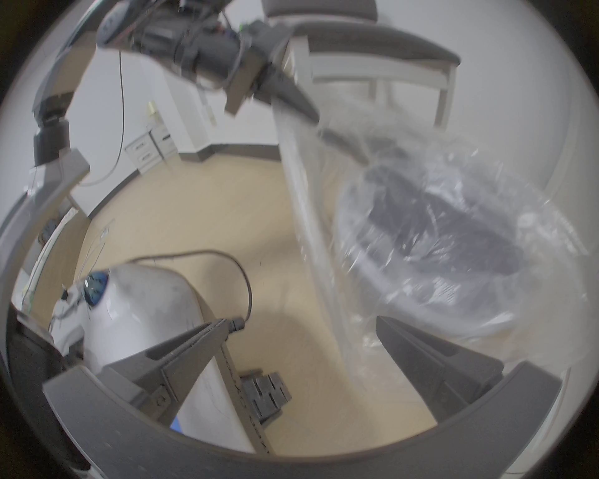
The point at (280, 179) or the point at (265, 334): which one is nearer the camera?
the point at (265, 334)
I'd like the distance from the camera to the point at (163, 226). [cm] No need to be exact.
about 61 cm
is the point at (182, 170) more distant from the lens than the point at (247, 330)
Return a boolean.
true
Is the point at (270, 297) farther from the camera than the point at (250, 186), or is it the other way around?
the point at (250, 186)
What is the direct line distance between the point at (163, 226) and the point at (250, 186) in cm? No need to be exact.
about 46 cm
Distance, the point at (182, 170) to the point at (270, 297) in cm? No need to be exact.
about 134 cm
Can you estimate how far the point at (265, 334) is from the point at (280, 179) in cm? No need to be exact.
about 58 cm
